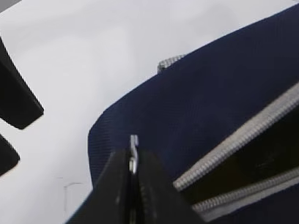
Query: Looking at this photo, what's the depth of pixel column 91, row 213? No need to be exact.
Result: Somewhere near 8 centimeters.
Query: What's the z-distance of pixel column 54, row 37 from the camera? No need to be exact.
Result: Roughly 63 centimeters.
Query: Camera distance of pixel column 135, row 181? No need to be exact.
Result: 10 centimeters or so.
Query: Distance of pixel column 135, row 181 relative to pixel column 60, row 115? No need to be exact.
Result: Close to 42 centimeters.
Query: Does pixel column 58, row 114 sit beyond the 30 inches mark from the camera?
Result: nope
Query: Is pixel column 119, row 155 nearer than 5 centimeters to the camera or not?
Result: nope
